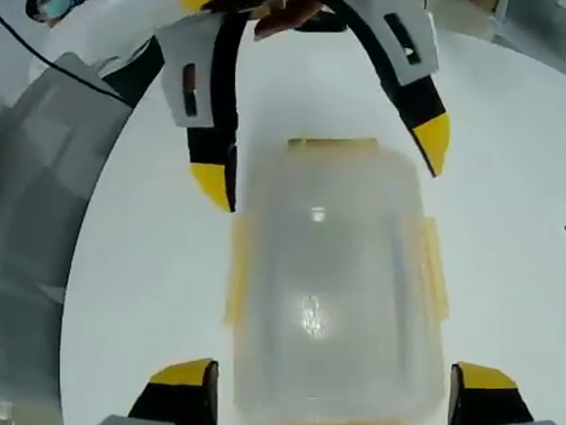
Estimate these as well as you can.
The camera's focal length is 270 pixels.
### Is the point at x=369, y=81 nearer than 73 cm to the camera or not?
Yes.

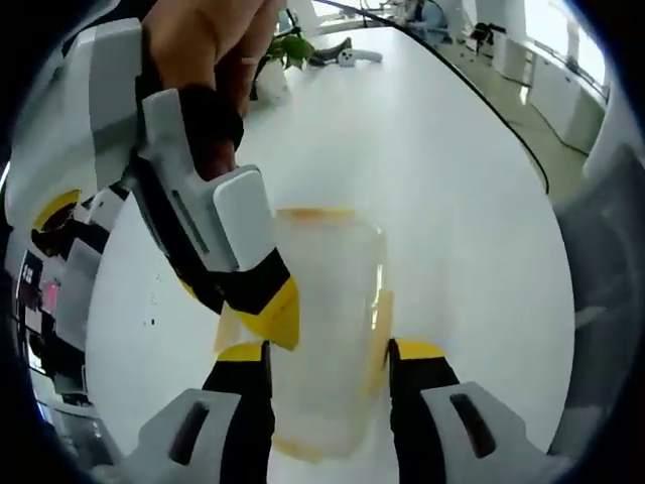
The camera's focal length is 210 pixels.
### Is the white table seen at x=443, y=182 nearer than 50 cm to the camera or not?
Yes.

